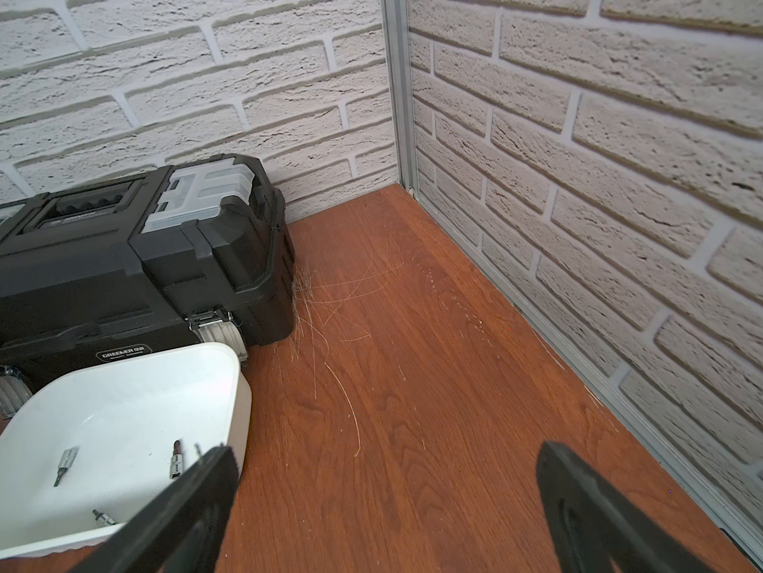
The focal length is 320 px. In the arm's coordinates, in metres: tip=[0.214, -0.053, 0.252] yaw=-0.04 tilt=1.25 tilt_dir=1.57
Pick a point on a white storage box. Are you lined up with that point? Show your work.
White storage box: at (119, 408)
Going straight down, the gripper lands at: (426, 569)
Error right in the image: about -0.360 m
Error up in the image: about 0.138 m
Image right, in the arm's axes = (cos(yaw), sin(yaw)) = (cos(-0.04), sin(-0.04)) = (0.999, -0.040)
Image up, in the arm's axes = (-sin(yaw), cos(yaw)) = (0.040, 0.999)
Move = error right * image right + error up * image up = -0.360 * (0.999, -0.040) + 0.138 * (0.040, 0.999) = (-0.354, 0.152) m
Goal = tip + move = (0.214, -0.053) + (-0.354, 0.152) = (-0.140, 0.099) m
Distance to move = sqrt((-0.354)^2 + 0.152^2) = 0.385 m
Lined up (within 0.02 m)? 0.385 >= 0.02, so no
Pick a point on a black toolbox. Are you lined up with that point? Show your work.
Black toolbox: at (107, 271)
Going straight down, the gripper lands at: (426, 569)
Error right in the image: about -0.292 m
Error up in the image: about 0.194 m
Image right, in the arm's axes = (cos(yaw), sin(yaw)) = (cos(-0.04), sin(-0.04)) = (0.999, -0.040)
Image up, in the arm's axes = (-sin(yaw), cos(yaw)) = (0.040, 0.999)
Move = error right * image right + error up * image up = -0.292 * (0.999, -0.040) + 0.194 * (0.040, 0.999) = (-0.284, 0.205) m
Goal = tip + move = (0.214, -0.053) + (-0.284, 0.205) = (-0.070, 0.152) m
Distance to move = sqrt((-0.284)^2 + 0.205^2) = 0.350 m
Lined up (within 0.02 m)? 0.350 >= 0.02, so no
